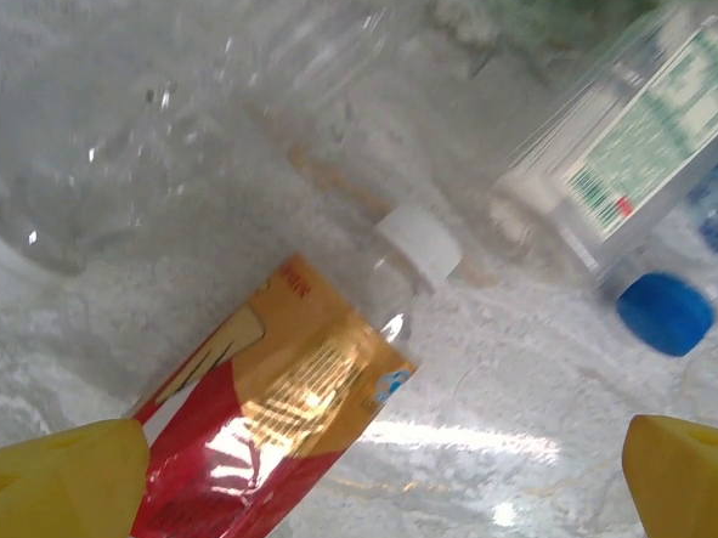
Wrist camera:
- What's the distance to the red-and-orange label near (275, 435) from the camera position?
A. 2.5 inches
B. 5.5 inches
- B
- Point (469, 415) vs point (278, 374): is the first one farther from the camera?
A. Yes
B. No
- A
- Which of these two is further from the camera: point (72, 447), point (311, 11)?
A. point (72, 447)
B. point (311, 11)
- B
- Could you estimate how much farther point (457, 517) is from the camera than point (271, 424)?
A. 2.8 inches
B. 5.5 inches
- A
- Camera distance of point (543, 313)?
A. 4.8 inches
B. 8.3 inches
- B
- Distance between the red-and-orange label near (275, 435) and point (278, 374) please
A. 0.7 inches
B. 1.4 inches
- A
